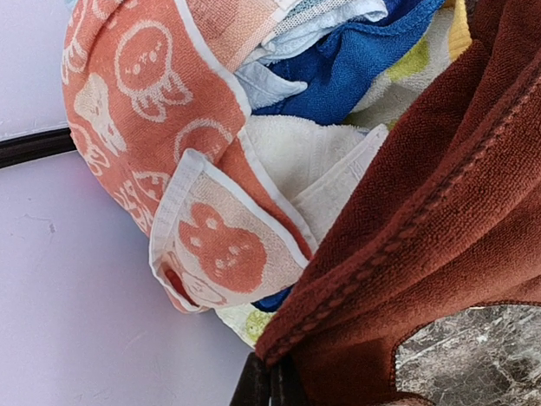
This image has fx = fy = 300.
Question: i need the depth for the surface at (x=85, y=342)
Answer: It's about 24.5 centimetres away.

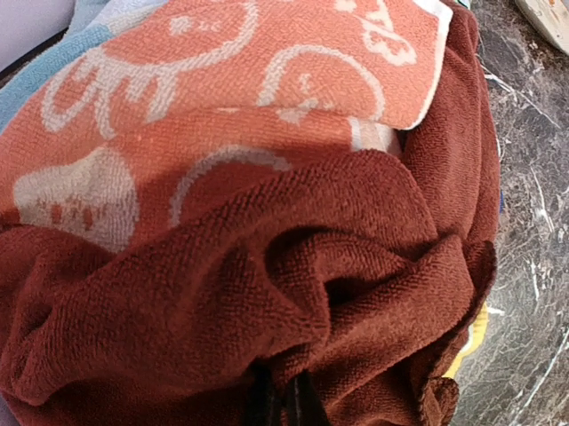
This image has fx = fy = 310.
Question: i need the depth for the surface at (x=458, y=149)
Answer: It's about 12.6 centimetres away.

